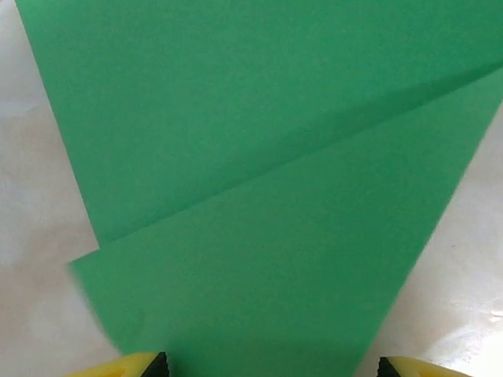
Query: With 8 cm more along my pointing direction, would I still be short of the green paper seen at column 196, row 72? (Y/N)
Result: N
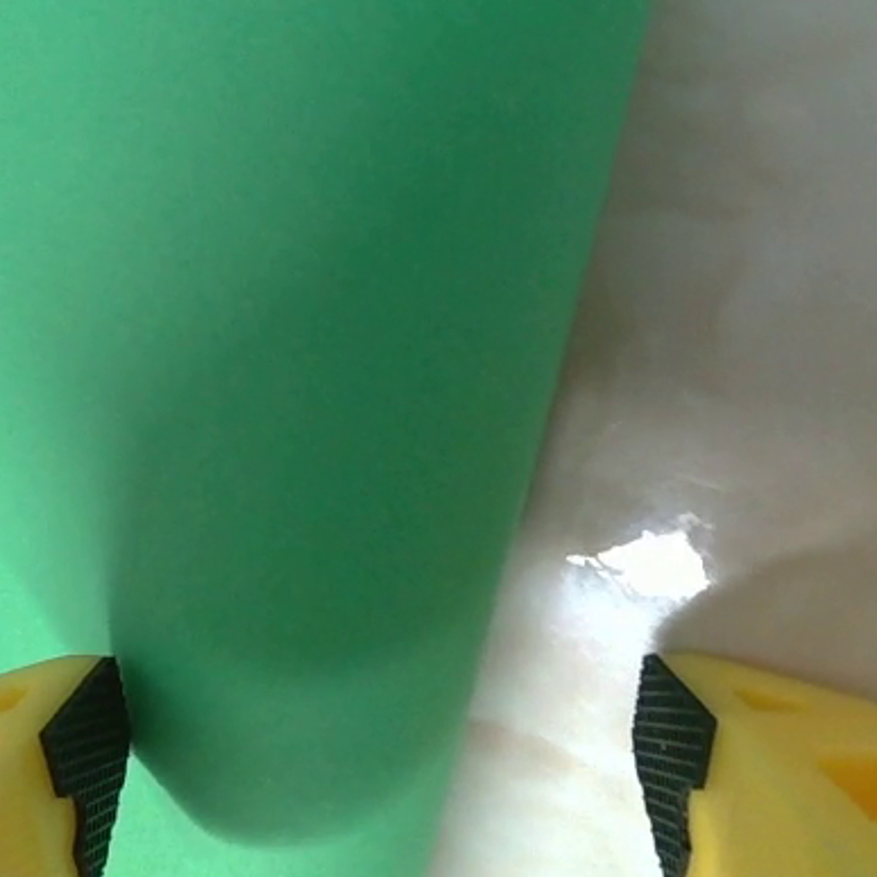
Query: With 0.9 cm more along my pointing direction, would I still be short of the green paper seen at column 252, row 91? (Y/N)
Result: Y
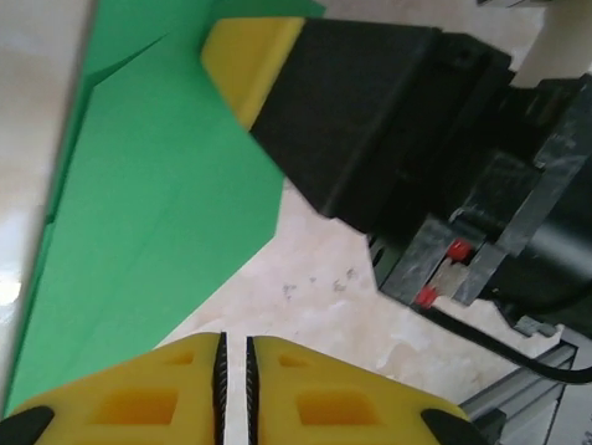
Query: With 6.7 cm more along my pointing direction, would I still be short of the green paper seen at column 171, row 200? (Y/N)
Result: Y
